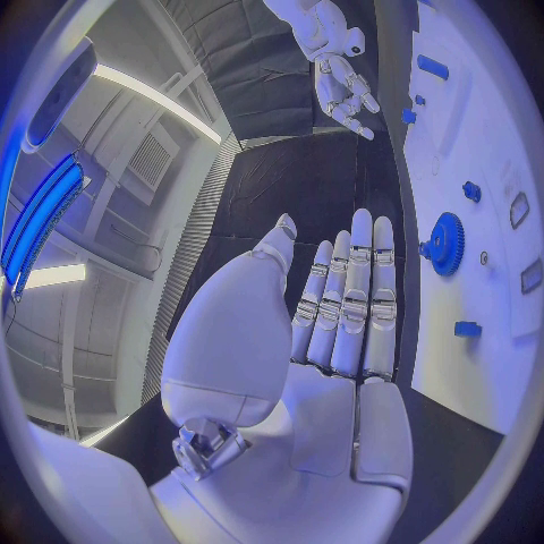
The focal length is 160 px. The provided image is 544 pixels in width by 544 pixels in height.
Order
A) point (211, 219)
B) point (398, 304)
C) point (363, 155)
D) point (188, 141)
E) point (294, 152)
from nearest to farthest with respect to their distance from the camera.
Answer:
point (398, 304), point (363, 155), point (294, 152), point (211, 219), point (188, 141)

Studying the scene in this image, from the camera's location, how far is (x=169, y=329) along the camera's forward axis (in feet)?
3.27

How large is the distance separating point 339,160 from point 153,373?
81.09 inches

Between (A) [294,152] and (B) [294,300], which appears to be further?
(A) [294,152]

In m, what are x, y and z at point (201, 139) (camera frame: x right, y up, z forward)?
(-1.093, 1.592, 1.827)

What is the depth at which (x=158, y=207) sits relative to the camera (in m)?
1.52

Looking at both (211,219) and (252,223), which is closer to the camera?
(252,223)

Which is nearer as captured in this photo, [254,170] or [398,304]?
[398,304]

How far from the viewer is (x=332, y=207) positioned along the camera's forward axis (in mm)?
747

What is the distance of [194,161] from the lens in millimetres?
1715

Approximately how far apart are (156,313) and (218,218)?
3.317ft

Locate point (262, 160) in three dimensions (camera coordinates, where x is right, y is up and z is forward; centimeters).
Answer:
(-9.7, 71.7, 109.9)

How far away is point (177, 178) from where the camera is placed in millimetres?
1654

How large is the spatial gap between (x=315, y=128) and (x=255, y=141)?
57.7 cm

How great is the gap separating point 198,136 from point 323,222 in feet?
7.51

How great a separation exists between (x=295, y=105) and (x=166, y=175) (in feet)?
5.52

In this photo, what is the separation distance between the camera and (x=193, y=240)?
4.219ft

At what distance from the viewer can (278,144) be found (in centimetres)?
108.4

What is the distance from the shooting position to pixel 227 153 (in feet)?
4.92

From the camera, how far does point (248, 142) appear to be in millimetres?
1313

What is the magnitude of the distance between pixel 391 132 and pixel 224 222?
41.72 inches

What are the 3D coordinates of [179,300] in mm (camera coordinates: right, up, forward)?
(-736, -171, 1057)

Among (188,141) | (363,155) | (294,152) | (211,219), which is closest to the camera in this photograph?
(363,155)
